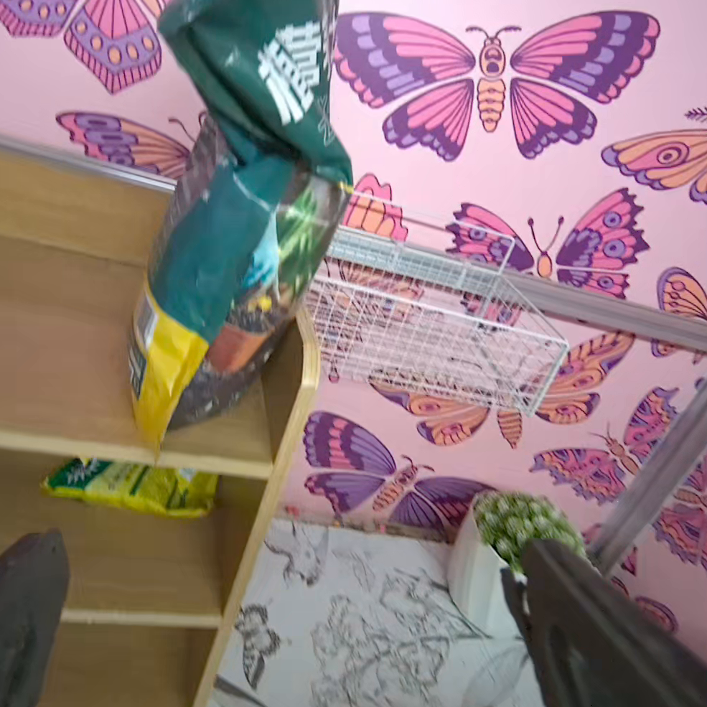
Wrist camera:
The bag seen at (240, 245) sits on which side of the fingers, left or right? Left, no doubt.
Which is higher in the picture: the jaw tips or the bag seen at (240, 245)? The bag seen at (240, 245) is higher in the picture.
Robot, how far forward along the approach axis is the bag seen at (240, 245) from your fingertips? About 16.6 cm, forward only.
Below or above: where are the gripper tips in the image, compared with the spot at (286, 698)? The gripper tips appear above the spot at (286, 698) in the image.
